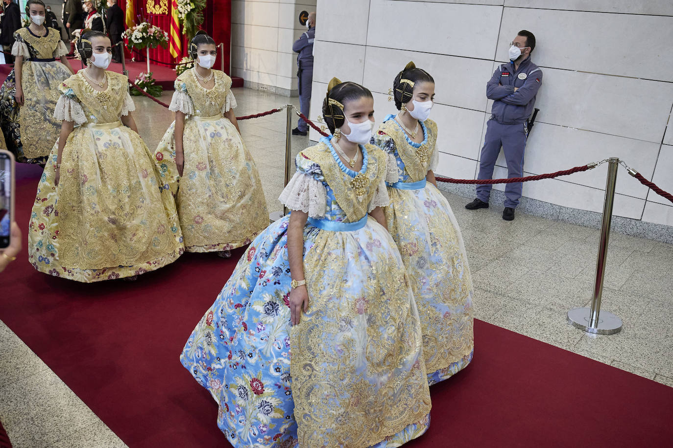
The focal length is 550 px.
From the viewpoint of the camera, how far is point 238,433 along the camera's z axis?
2352mm

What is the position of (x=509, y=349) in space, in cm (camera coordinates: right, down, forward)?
(106, 77, 339)

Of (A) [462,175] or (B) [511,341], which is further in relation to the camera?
(A) [462,175]

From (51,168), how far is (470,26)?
14.6ft

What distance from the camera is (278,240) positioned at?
93.7 inches

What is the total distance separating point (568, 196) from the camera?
5.68 meters

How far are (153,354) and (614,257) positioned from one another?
391 cm

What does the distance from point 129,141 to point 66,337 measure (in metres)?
1.37

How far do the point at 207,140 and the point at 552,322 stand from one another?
2788mm

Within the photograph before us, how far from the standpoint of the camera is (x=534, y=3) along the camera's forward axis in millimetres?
5527

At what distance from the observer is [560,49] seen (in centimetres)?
546

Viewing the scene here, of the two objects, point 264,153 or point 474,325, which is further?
point 264,153

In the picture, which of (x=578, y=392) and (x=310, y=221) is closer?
(x=310, y=221)

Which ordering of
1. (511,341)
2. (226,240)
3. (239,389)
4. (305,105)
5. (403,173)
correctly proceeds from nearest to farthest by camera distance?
(239,389)
(403,173)
(511,341)
(226,240)
(305,105)

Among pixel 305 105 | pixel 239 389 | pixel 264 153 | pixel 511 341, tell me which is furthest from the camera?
pixel 305 105

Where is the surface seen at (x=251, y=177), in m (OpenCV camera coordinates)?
(-0.67, -0.37, 4.32)

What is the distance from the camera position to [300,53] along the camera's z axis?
893cm

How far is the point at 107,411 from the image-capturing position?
2676mm

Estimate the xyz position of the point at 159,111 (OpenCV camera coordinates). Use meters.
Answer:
(-3.08, -1.96, 9.63)

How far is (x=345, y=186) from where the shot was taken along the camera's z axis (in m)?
2.22

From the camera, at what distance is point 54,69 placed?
5930 mm

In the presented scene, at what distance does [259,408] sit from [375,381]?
49 centimetres

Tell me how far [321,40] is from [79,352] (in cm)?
569
